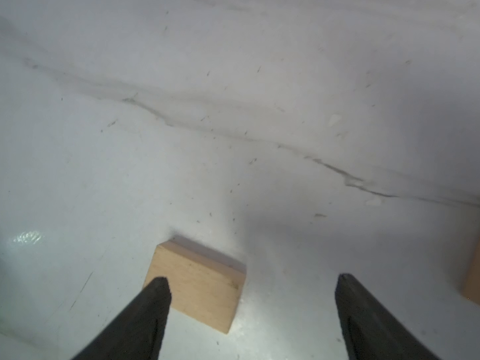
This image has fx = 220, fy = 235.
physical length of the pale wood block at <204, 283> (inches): 2
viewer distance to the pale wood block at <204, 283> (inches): 5
